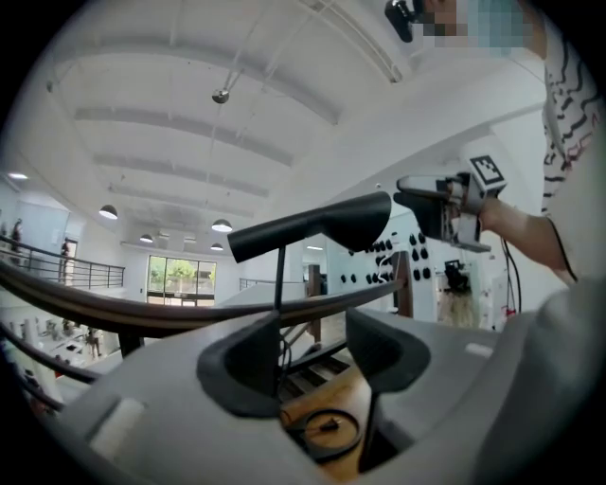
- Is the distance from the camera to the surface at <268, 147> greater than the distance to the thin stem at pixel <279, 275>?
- Yes.
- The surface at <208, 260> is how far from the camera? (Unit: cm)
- Roughly 567.6 centimetres.
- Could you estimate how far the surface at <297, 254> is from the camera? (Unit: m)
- Roughly 3.530 metres.
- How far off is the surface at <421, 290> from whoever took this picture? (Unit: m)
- Roughly 2.547 metres.
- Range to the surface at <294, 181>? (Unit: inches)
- Roughly 126.9 inches.
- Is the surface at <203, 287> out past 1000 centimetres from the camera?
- No.
